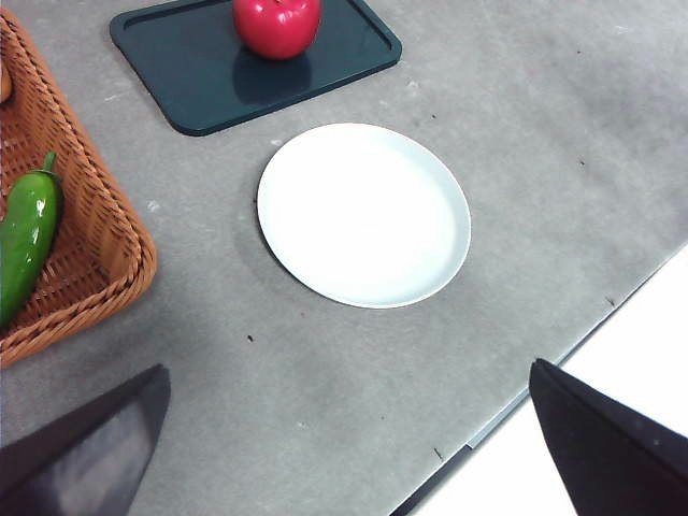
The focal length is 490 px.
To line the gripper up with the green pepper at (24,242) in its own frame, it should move 217 mm left and 32 mm down.
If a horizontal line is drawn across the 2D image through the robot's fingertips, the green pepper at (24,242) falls above it.
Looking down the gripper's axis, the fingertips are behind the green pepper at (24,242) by 201 mm.
